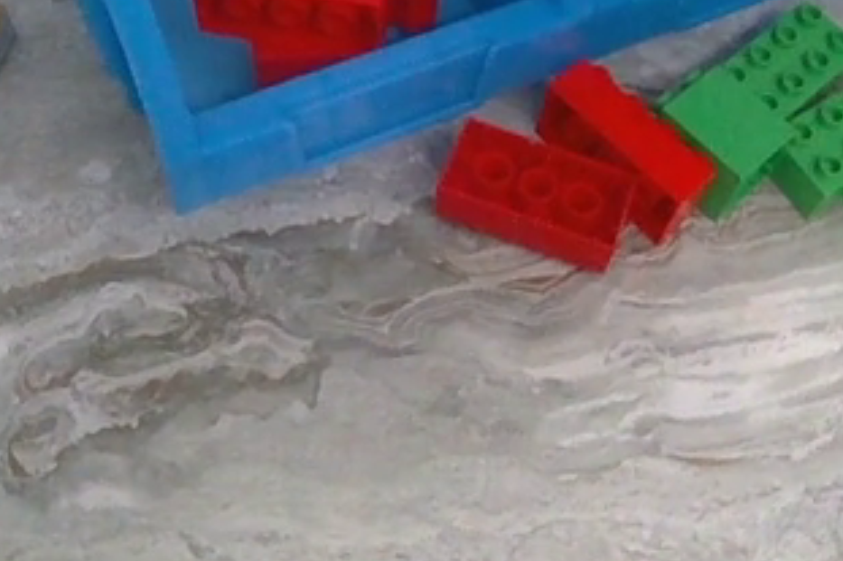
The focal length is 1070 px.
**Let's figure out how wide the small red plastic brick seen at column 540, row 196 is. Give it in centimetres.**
Around 3.6 cm, I'd say.

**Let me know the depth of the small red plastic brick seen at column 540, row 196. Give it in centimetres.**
Looks like 36.9 cm.

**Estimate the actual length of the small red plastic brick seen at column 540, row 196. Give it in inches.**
around 2.5 in

